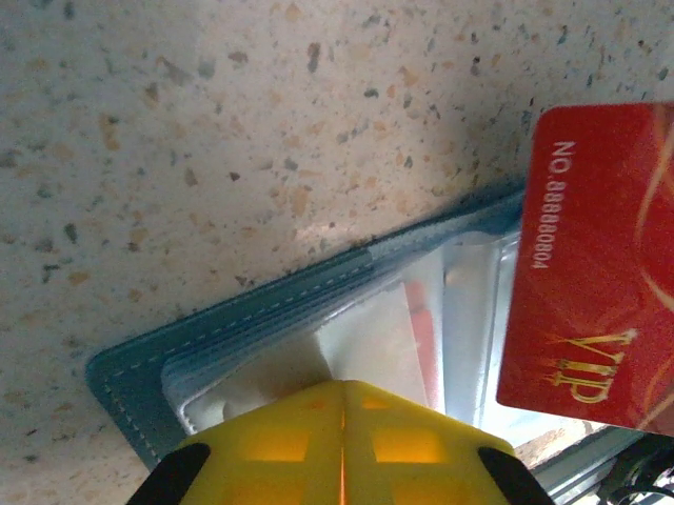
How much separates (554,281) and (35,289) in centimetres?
9.3

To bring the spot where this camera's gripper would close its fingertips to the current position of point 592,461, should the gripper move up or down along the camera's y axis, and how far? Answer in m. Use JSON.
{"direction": "down", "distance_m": 0.107}

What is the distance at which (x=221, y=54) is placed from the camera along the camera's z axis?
59 mm

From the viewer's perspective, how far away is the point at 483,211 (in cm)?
9.8

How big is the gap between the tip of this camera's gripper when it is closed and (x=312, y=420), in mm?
23

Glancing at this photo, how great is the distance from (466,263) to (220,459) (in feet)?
0.214

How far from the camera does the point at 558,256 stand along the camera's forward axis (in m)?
0.080

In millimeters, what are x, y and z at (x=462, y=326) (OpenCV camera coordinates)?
(32, 19, 104)

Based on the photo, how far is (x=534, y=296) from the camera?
0.086m

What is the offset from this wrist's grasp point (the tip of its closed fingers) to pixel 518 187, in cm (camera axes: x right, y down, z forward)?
(4.5, -5.1, 1.1)

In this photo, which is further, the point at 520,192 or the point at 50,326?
the point at 520,192

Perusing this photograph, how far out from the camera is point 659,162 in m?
0.065

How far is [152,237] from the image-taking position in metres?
0.067

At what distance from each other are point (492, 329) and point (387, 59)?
2.85 inches

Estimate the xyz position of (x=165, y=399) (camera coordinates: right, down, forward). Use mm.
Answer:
(-34, 29, 80)

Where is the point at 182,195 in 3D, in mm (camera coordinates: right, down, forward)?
(-25, -9, 66)

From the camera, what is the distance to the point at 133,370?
75 mm

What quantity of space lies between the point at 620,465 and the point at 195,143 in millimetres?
378

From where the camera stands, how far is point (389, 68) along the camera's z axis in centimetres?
7.3

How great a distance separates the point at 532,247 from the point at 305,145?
1.89 inches

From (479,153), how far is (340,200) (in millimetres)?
36

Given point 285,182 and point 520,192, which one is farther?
point 520,192

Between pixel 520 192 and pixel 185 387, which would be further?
pixel 520 192

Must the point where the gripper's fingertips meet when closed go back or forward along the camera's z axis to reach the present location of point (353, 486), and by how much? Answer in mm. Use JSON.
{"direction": "back", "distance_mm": 38}

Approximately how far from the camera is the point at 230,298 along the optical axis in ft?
0.260
